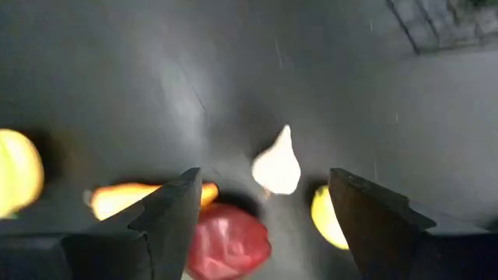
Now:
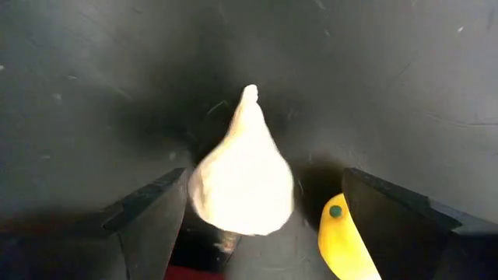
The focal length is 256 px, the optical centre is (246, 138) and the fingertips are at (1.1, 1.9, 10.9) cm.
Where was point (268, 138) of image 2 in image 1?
[292, 151]
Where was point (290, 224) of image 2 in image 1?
[296, 195]
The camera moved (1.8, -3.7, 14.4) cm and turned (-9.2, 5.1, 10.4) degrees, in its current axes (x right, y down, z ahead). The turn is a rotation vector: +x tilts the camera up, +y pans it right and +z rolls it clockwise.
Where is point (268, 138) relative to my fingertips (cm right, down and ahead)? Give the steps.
Same point in image 1: (292, 151)
Lens distortion: small
Corrected for the turn = (292, 151) rotated by (9.2, -5.1, -10.4) degrees = (267, 104)
Shift in y = 104 - 138 = -34 px
Pixels from centre = 104 - 138 = -34 px
Depth = (focal length * move down - pixels from centre * move ahead) / shift = (256 * (-3.7) - (-34) * 14.4) / (-34) = (-947.2 - (-489.6)) / (-34) = -457.6 / (-34) = 13.5 cm
Right of the camera = (x - centre x) * depth / focal length = (268 - 246) * 13.5 / 256 = 1.2 cm
Down from the camera = (y - centre y) * depth / focal length = (138 - 138) * 13.5 / 256 = 0.0 cm
Offset = (right, down, depth) - fingertips = (1.2, 0.0, 13.5) - (1.1, 1.9, 10.9) = (0.1, -1.9, 2.6) cm
Between the fingers? no
